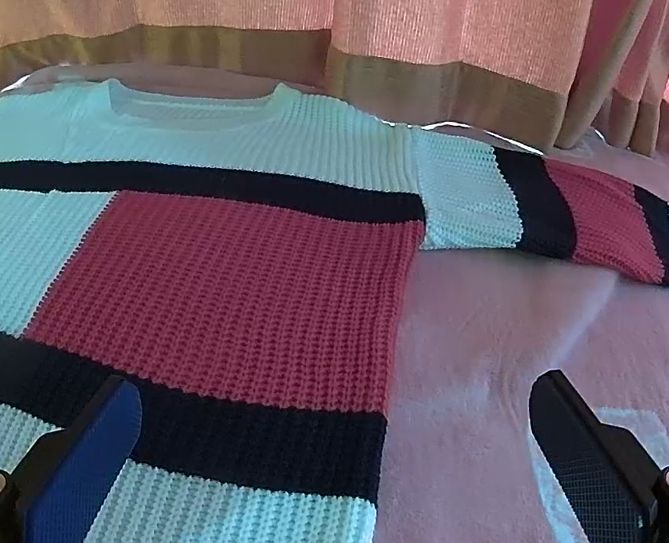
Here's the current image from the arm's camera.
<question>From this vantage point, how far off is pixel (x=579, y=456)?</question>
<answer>approx. 0.083 meters</answer>
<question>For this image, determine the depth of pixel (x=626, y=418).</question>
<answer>approx. 0.263 meters</answer>
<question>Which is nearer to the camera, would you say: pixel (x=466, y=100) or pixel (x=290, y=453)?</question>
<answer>pixel (x=290, y=453)</answer>
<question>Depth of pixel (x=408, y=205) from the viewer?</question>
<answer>approx. 0.372 meters</answer>
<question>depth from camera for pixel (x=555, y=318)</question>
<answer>approx. 0.317 meters</answer>
